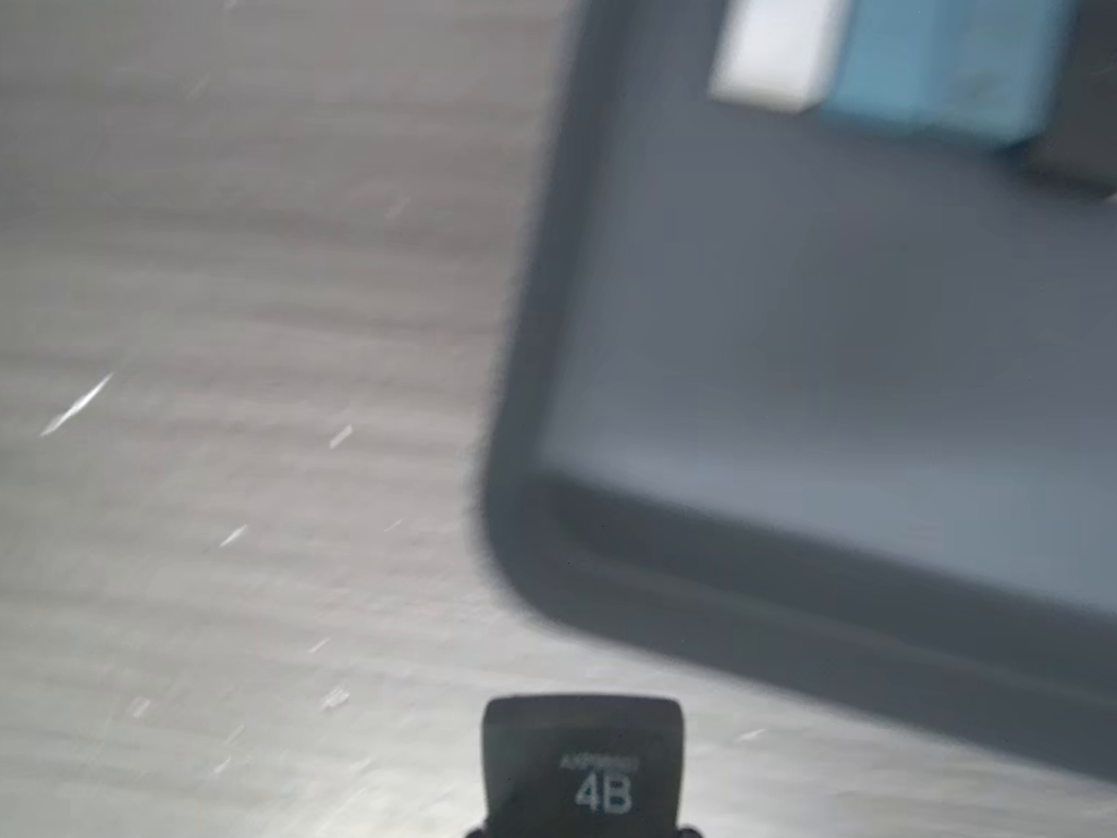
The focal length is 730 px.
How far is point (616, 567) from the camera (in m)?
0.200
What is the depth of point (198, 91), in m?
0.216
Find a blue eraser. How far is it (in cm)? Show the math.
Position in the image: (885, 81)
Endpoints: (850, 9), (943, 34)
Span in the image = √((943 − 850)² + (34 − 9)²) = 96 px
Actual span ≈ 2.3 cm
Depth = focal length × actual span / span in the image = 730 × 2.3 / 96 = 17.5 cm
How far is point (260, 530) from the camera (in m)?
0.215
